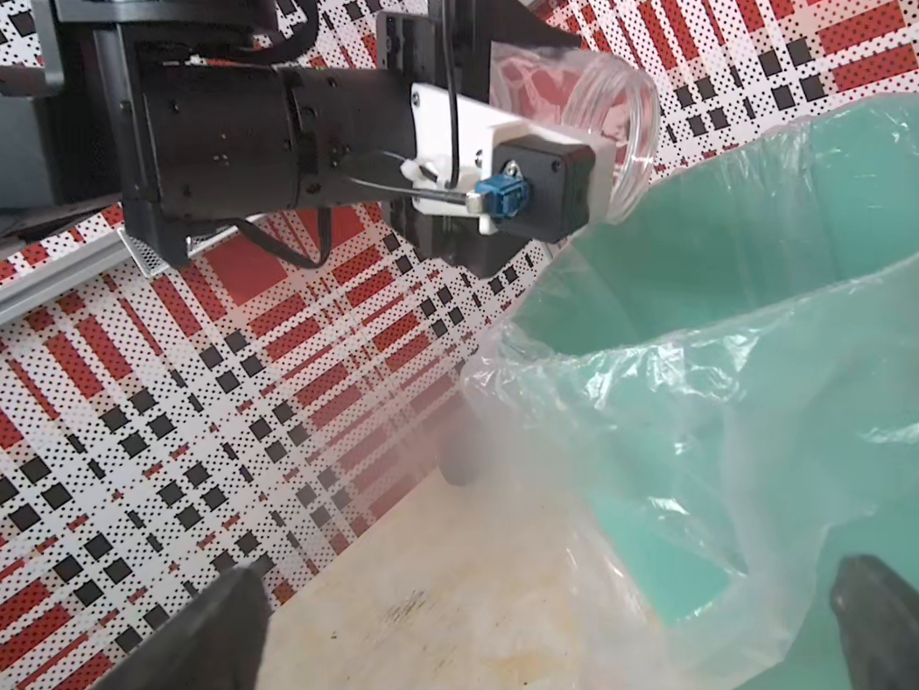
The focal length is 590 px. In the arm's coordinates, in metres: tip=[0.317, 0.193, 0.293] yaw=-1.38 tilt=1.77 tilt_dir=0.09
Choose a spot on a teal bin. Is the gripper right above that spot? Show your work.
Teal bin: pixel (775, 357)
Going straight down, the gripper lands: below the picture
Offset right in the picture ≈ 0.066 m
Offset up in the picture ≈ 0.086 m
Picture right, in the arm's axes = (cos(yaw), sin(yaw)) = (cos(-1.38), sin(-1.38)) = (0.190, -0.982)
Picture up, in the arm's axes = (-sin(yaw), cos(yaw)) = (0.982, 0.190)
Move = offset right × picture right + offset up × picture up = 0.066 × (0.190, -0.982) + 0.086 × (0.982, 0.190) = (0.097, -0.048) m
Target = tip + move = (0.317, 0.193) + (0.097, -0.048) = (0.414, 0.145) m
Distance to move = √(0.097² + (-0.048)²) = 0.108 m
Lined up (within 0.02 m)? 0.108 ≥ 0.02, so no
